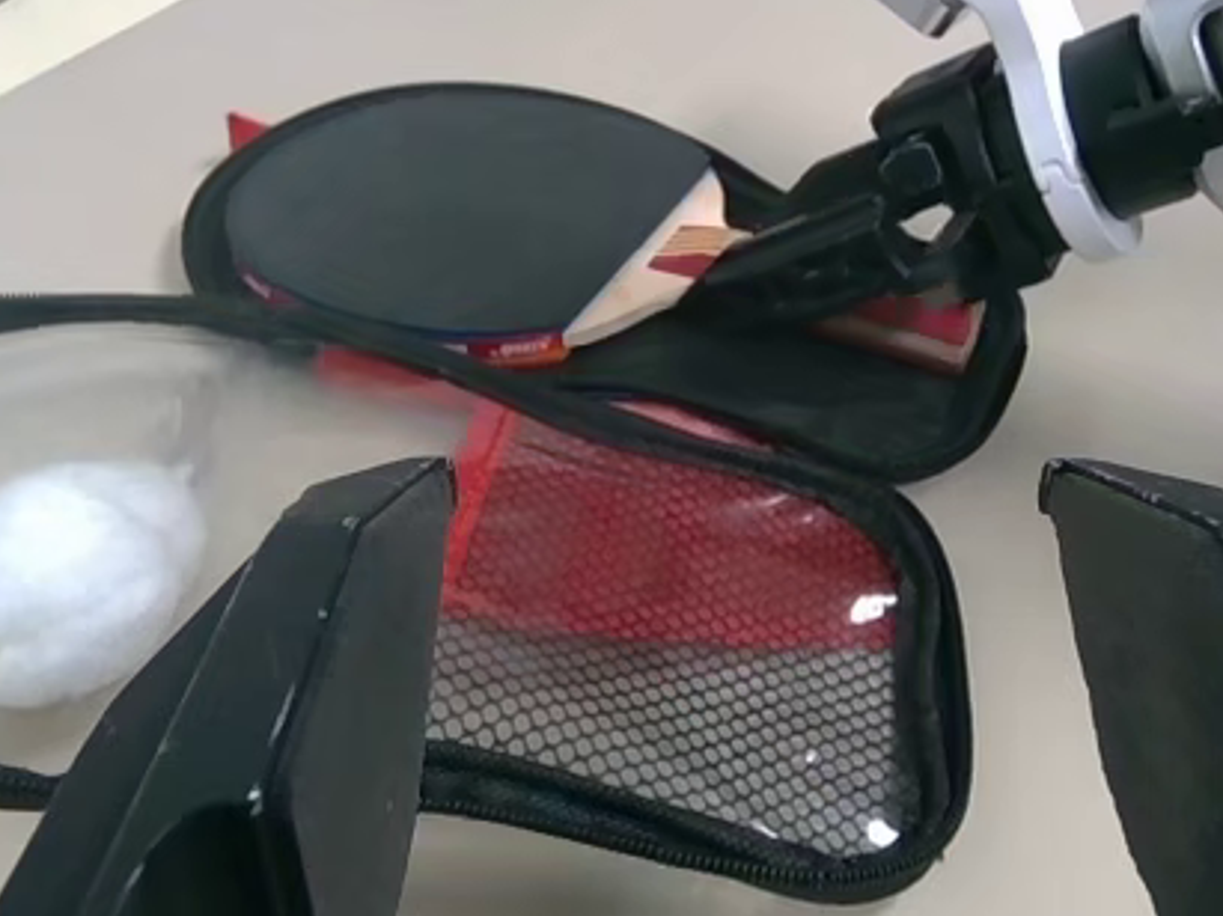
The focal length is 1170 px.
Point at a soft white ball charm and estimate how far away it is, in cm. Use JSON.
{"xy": [52, 587], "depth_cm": 21.8}
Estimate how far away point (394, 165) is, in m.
0.409
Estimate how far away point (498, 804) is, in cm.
19.7
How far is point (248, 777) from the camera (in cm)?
6.1
